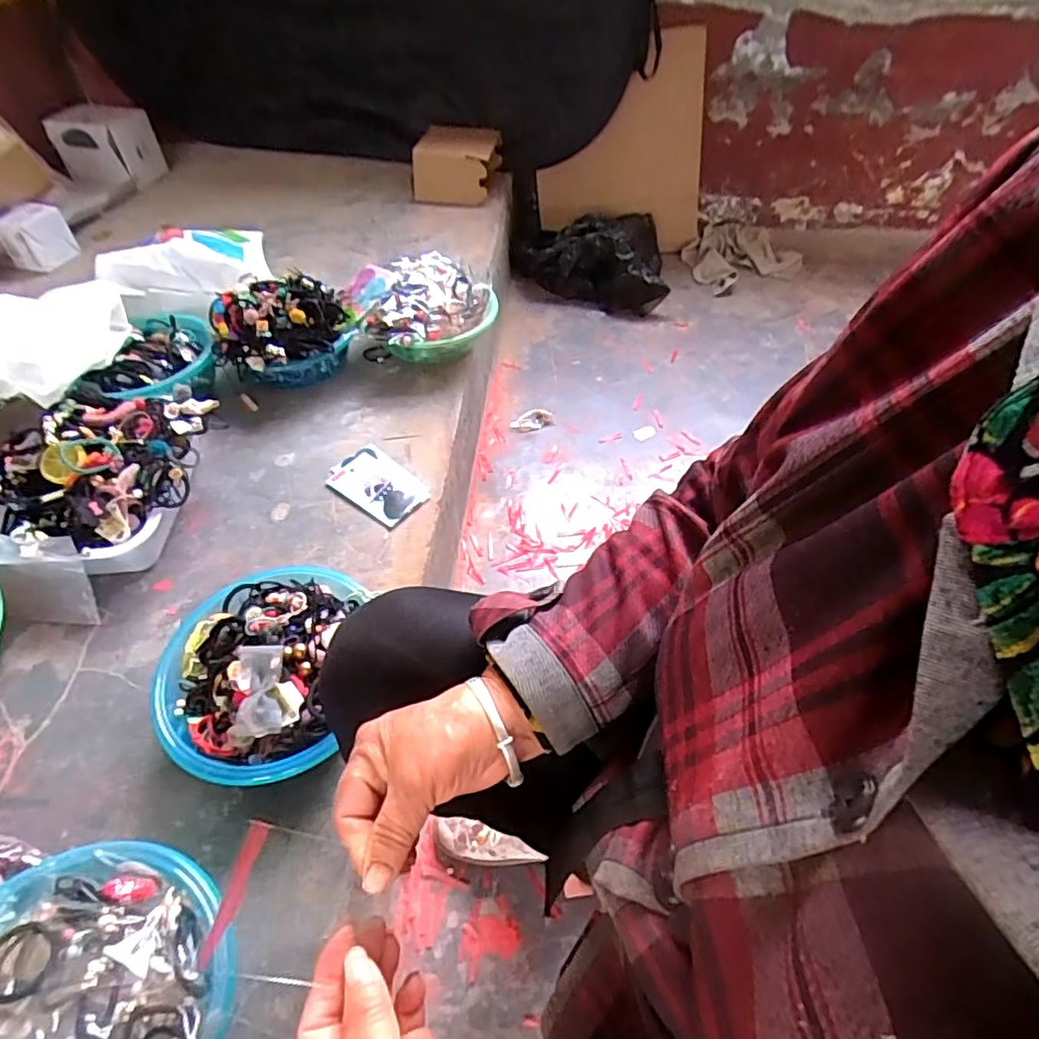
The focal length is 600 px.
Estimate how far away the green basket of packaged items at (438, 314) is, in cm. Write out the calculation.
Opposite edges: (366, 310), (499, 310)
True size ≈ 23.4 cm
Size in the image = 499 − 366 = 133 px
Distance from the camera = focal length × true size ÷ size in the image = 600 × 23.4 ÷ 133 = 105.6 cm
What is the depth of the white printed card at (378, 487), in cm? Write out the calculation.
Opposite edges: (342, 461), (412, 513)
True size ≈ 12.7 cm
Size in the image = √((412 − 342)² + (513 − 461)²) = 87 px
Distance from the camera = focal length × true size ÷ size in the image = 600 × 12.7 ÷ 87 = 87.6 cm
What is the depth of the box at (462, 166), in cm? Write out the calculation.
Opposite edges: (411, 163), (501, 163)
True size ≈ 23.5 cm
Size in the image = 501 − 411 = 90 px
Distance from the camera = focal length × true size ÷ size in the image = 600 × 23.5 ÷ 90 = 156.7 cm
